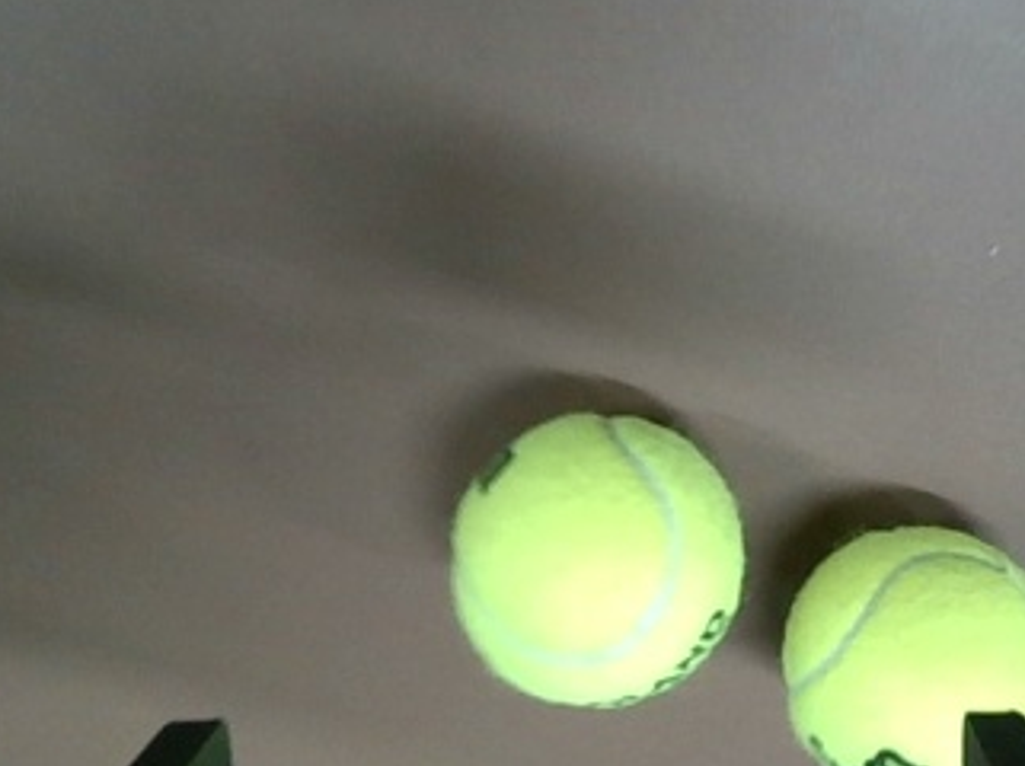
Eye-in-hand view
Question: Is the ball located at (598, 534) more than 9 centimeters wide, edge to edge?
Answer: no

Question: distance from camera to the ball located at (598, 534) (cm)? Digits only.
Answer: 25.1

